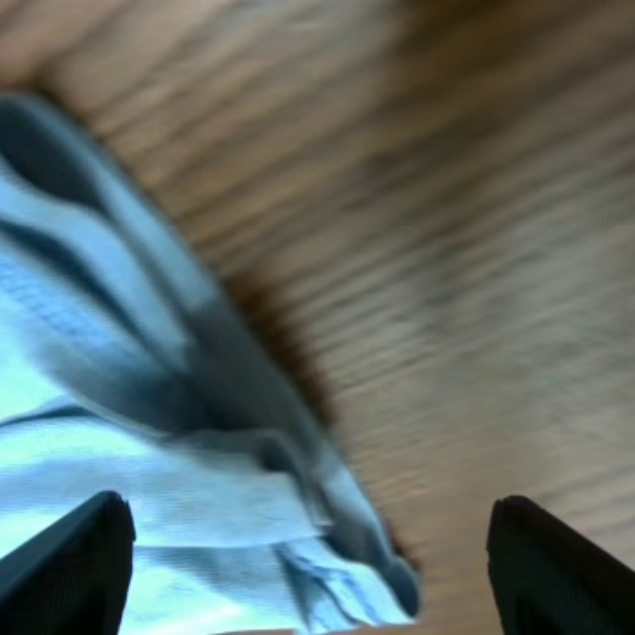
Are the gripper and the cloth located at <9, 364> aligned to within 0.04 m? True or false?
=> False
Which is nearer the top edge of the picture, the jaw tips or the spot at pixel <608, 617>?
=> The jaw tips
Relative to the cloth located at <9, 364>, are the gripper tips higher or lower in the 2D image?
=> Lower
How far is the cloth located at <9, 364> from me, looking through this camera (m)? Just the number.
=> 0.115
